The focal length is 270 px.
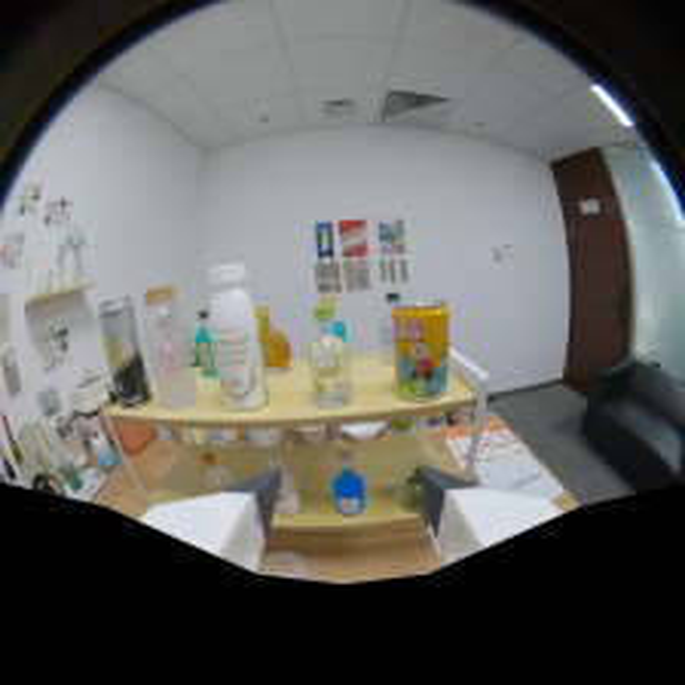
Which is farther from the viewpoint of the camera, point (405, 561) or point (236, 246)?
point (236, 246)

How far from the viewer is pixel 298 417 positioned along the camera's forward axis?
0.244 m

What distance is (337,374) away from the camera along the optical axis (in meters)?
0.248

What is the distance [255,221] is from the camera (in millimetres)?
1895

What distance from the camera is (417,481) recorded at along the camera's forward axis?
0.299 metres

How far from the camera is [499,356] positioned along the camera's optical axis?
2187 mm

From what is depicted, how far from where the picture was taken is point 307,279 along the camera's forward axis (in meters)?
2.016

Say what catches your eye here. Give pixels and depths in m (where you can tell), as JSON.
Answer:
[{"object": "clear bottle", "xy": [328, 359]}, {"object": "yellow can", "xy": [420, 350], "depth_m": 0.237}, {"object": "white bottle", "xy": [233, 337], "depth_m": 0.242}]

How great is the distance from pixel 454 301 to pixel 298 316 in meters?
1.282

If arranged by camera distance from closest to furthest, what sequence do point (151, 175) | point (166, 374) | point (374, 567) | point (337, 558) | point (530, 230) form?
point (166, 374) < point (374, 567) < point (337, 558) < point (151, 175) < point (530, 230)

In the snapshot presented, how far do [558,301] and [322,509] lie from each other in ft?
9.593

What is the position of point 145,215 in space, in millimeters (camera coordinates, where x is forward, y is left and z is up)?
(1108, 1174, 768)

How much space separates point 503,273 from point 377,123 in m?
1.713

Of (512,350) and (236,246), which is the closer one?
(236,246)

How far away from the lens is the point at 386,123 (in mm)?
1652

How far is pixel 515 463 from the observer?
19.57 inches

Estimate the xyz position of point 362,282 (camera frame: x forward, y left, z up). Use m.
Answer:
(2.026, -0.152, 0.476)

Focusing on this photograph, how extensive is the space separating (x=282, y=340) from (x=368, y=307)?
5.757 feet
